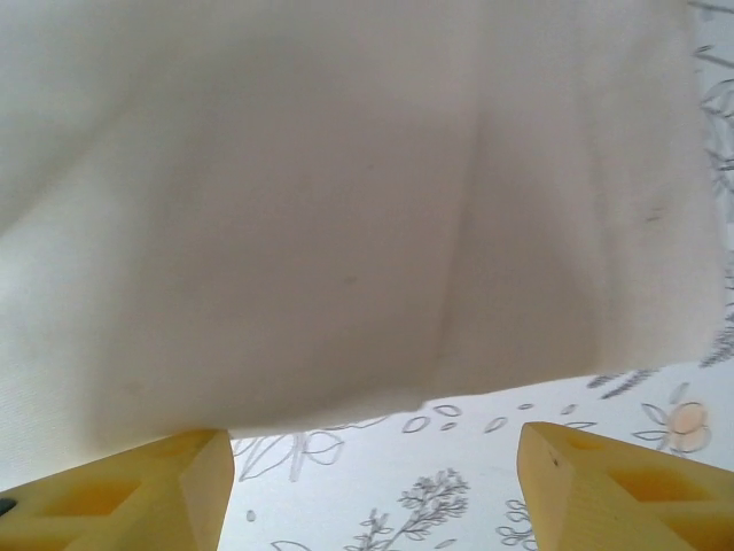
Tell me the distance between the camera and the point at x=190, y=94. Give it in inches. Digits only.
3
Say the depth of the point at x=307, y=21. Give it in inches. Digits only.
3
Compute the depth of the point at x=439, y=218 in camera coordinates. Give it in inches. Digits only.
4
How far into the scene is the point at x=523, y=167, counting from the camera in inches? Digits only.
4
What is the depth value of the point at x=368, y=59 in inches? Digits only.
3
Estimate the distance between the camera and the point at x=443, y=113. Give it in inches. Digits only.
4
how far away is the point at x=508, y=362 from the camera in this shot
Give it in inches. Digits only.
4
